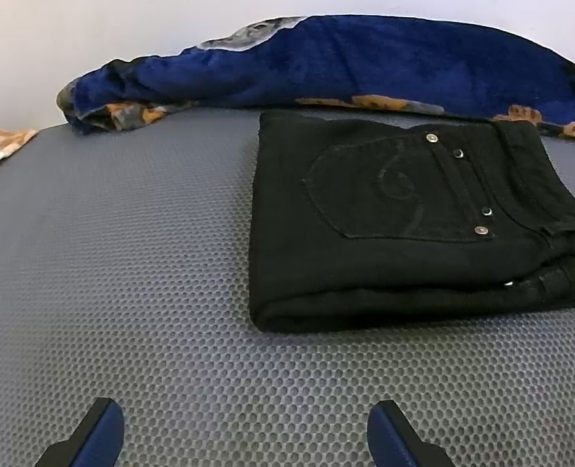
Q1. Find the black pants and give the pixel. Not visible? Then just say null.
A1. column 407, row 224

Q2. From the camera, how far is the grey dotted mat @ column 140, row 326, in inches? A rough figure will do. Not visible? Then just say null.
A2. About 9 inches

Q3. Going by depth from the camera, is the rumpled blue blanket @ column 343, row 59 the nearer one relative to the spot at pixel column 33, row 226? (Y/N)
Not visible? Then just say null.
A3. N

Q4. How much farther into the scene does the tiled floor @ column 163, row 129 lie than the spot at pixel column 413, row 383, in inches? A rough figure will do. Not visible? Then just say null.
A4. null

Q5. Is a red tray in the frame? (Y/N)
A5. N

